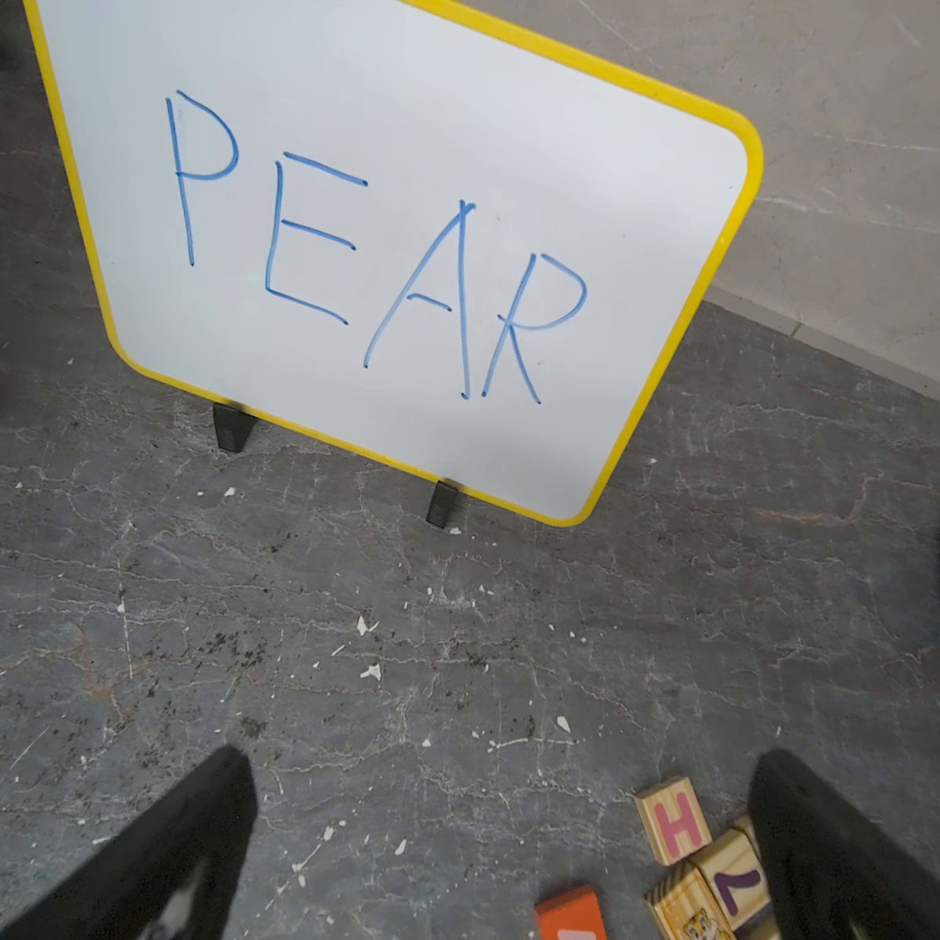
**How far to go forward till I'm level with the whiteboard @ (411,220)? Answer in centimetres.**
19.3 centimeters.

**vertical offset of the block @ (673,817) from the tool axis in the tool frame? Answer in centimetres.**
19.1 centimeters down.

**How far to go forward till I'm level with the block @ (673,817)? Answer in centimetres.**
11.2 centimeters.

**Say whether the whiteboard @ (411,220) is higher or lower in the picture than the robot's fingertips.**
Higher.

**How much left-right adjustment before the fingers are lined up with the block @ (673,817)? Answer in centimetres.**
8.4 centimeters to the right.

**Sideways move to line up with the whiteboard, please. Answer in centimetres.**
4.7 centimeters to the left.

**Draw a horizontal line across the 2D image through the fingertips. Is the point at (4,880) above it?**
No.

